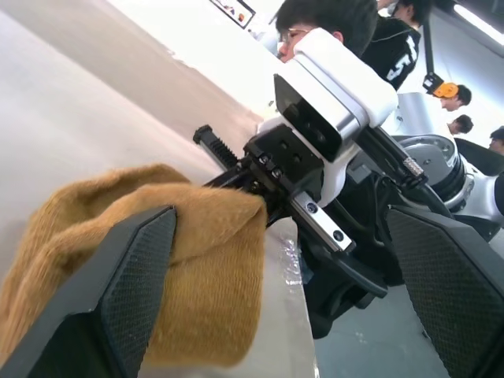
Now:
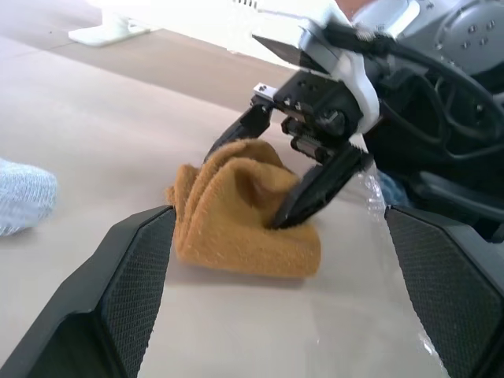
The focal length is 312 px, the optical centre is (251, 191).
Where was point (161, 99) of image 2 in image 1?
[71, 83]
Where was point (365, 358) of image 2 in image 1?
out of view
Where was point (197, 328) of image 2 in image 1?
out of view
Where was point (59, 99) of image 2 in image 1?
out of view
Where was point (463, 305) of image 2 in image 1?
on the gripper
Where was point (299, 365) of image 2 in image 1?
out of view
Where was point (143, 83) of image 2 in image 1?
[52, 54]
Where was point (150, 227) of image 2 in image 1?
on the gripper
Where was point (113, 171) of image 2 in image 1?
out of view
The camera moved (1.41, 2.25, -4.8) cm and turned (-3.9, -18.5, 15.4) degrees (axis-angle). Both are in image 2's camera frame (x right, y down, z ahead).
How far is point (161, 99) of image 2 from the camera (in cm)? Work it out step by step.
Same point in image 1: (71, 83)
Lens distortion: small
With the camera's turn undone = (71, 83) rotated by (3.9, 18.5, -15.4) degrees = (163, 108)
Parallax in y = 108 − 99 = 9 px, too small to triangulate
Depth ≈ 31.9 cm
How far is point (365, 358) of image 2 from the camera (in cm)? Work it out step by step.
Same point in image 1: out of view, so can't triangulate
Depth ≈ 14.3 cm
